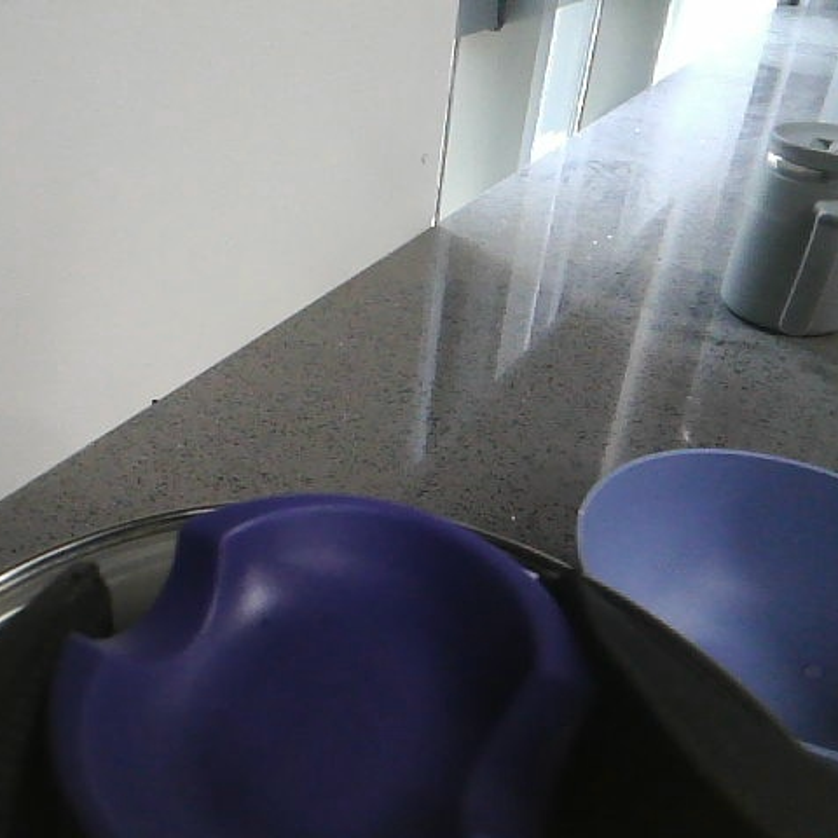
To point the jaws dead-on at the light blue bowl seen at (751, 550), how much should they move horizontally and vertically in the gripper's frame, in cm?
18.6 to the right, 12.4 down
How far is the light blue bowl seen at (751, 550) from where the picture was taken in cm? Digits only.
37.0
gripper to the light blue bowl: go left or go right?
right
